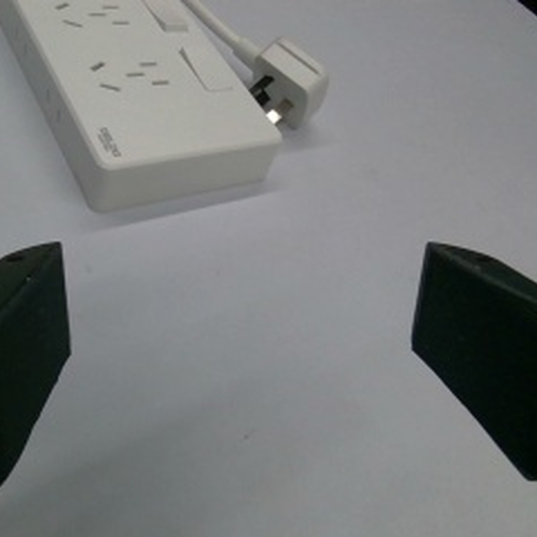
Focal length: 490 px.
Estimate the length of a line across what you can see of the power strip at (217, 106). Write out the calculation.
Physical span ≈ 13.3 cm
Opposite edges: (41, 106), (318, 106)
Span in the image = 318 - 41 = 277 px
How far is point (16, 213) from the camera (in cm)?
18.0
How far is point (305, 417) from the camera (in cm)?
16.9
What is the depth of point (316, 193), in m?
0.238
